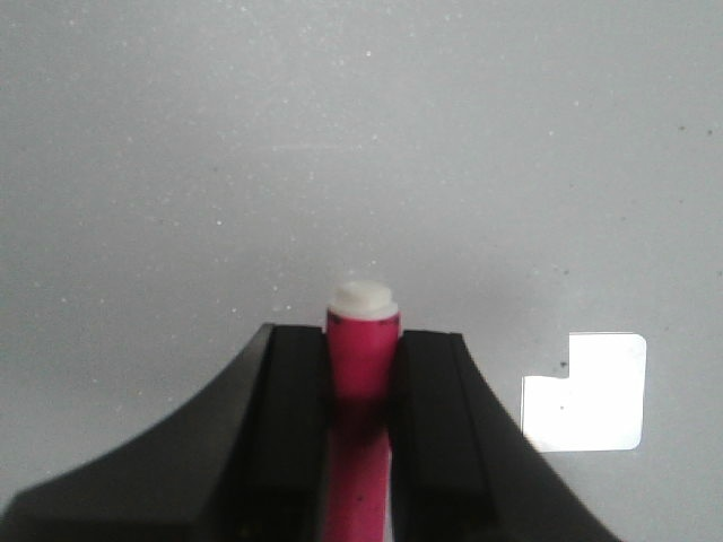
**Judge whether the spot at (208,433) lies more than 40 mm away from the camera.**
Yes

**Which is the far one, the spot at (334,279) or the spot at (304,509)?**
spot at (334,279)

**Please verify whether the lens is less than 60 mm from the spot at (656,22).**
No

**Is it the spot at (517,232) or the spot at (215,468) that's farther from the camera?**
spot at (517,232)

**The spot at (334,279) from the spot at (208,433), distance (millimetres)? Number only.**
45

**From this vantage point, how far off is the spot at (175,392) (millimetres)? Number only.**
118

